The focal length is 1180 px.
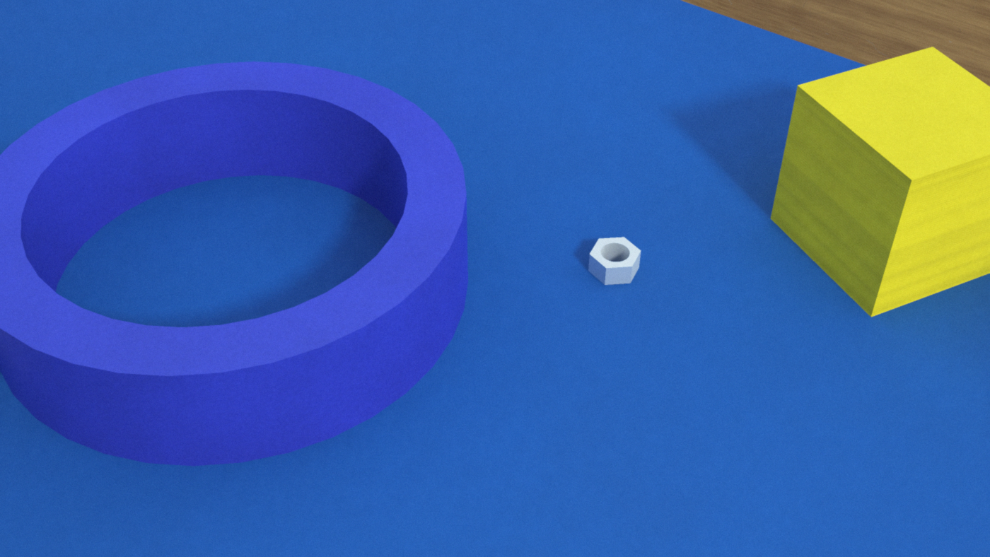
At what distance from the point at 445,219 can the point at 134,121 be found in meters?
0.08

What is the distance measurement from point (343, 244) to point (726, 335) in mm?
86

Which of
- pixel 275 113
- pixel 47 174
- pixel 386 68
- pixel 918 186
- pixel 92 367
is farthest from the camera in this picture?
pixel 386 68

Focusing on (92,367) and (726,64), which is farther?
(726,64)

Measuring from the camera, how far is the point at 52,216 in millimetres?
249

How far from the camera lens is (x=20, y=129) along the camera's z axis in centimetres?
29.5

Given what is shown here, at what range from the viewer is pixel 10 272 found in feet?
0.72

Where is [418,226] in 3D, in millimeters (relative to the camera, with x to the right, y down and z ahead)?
(-15, -10, 230)

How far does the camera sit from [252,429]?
212 millimetres

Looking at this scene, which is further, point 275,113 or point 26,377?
point 275,113

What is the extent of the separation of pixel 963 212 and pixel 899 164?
0.02 metres

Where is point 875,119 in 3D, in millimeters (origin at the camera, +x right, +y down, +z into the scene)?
(76, -32, 236)

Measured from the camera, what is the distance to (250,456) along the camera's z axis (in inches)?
8.52

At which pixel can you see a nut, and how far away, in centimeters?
[614,253], 25.7 centimeters

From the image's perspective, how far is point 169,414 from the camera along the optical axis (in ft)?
0.68

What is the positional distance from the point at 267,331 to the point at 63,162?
73mm

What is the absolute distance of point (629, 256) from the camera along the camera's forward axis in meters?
0.25

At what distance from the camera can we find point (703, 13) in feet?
1.11
